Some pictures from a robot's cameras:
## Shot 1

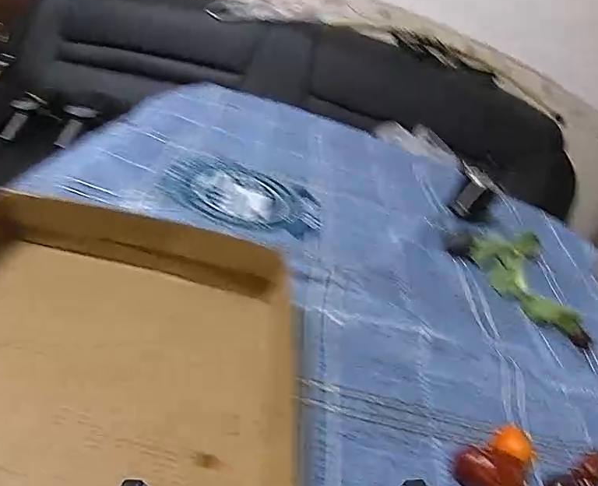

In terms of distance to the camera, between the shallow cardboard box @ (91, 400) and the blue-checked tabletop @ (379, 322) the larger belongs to the blue-checked tabletop.
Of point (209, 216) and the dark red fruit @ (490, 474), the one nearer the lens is the dark red fruit @ (490, 474).
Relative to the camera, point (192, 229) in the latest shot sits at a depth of 30.3 cm.
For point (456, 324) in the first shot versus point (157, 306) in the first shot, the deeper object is point (456, 324) in the first shot.
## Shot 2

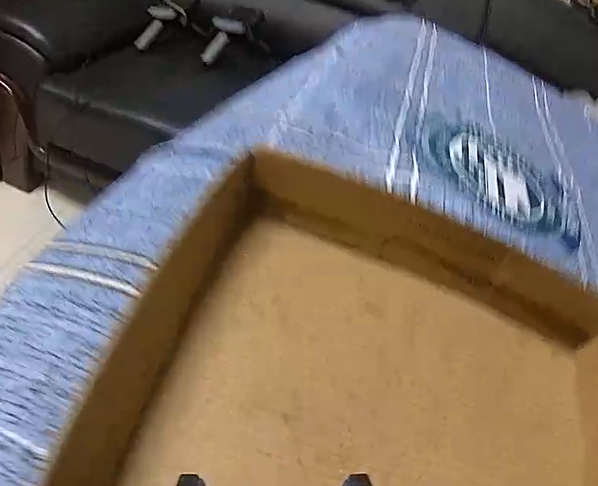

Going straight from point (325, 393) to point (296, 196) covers 9.1 cm.
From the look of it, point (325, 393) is 16.7 cm from the camera.
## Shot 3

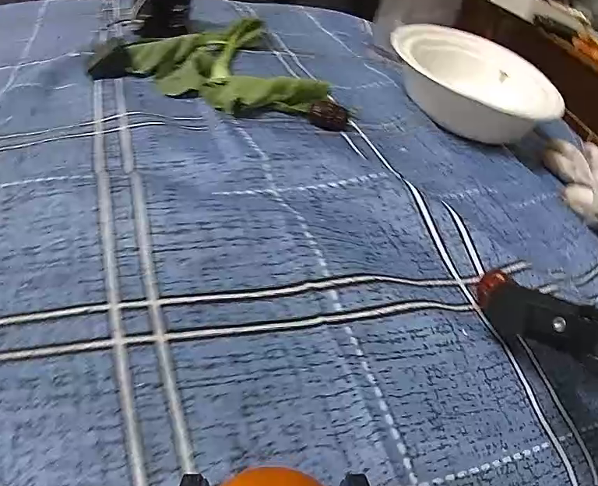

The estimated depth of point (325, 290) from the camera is 18.9 cm.
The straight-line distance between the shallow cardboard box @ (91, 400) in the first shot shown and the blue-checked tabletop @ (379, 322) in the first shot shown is 21.5 cm.
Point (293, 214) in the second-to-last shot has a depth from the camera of 22.2 cm.
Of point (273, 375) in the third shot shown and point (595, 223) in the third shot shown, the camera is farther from point (595, 223) in the third shot shown.
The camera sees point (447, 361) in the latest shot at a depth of 17.8 cm.
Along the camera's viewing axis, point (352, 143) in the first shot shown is 68.4 cm out.
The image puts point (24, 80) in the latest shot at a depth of 30.4 cm.
